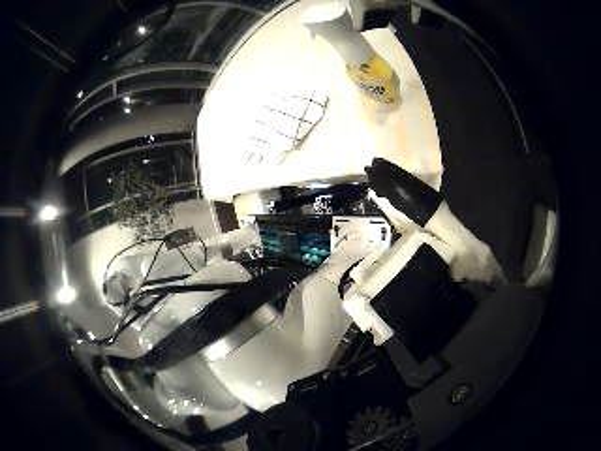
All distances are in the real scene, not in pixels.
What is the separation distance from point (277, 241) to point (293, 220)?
12.7cm

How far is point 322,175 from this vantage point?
40.1 cm

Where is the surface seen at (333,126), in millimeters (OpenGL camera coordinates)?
(91, 257, -334)

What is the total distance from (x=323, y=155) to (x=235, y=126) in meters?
0.569

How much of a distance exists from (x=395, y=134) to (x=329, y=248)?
1.072 feet

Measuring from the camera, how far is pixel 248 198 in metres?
1.412

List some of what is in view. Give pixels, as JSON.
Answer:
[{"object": "cloth", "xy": [286, 123]}, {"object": "bottle", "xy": [363, 55]}]

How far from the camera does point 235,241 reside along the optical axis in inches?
20.55

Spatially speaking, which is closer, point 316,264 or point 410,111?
point 410,111

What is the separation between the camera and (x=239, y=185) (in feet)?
2.357

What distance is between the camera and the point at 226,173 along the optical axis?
0.800 meters

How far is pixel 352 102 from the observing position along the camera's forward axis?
0.916ft

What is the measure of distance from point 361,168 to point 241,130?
0.608m

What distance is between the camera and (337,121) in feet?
1.059

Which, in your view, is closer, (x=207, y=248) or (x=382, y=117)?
(x=382, y=117)

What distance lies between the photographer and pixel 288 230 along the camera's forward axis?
463mm

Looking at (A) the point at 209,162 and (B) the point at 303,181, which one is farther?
(A) the point at 209,162

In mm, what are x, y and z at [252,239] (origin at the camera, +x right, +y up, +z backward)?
(-194, -73, -574)
